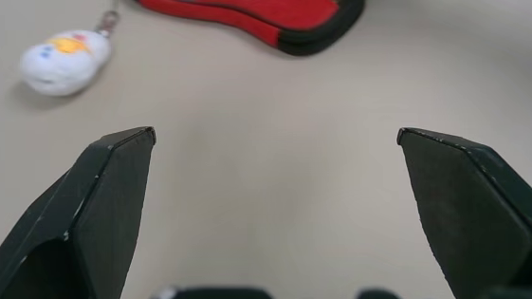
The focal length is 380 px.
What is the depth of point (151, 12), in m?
0.346
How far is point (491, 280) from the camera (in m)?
0.067
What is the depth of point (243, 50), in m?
0.309
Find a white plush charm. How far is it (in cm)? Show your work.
Position in the image: (59, 67)
Edges: (59, 33), (74, 92)
Apparent span = √((74 - 59)² + (92 - 33)²) = 61 px
Physical span ≈ 4.8 cm
Distance from the camera = focal length · physical span / apparent span = 380 · 4.8 / 61 = 29.9 cm
